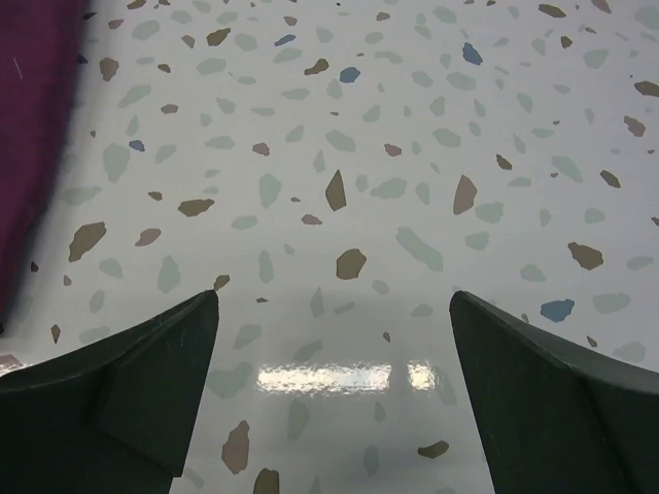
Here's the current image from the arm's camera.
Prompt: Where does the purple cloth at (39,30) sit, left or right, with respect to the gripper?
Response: left

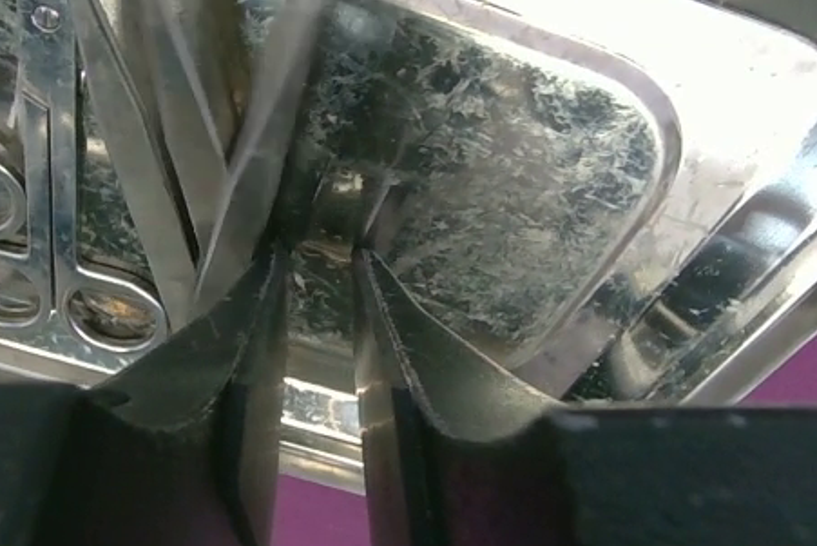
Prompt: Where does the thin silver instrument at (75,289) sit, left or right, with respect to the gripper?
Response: left

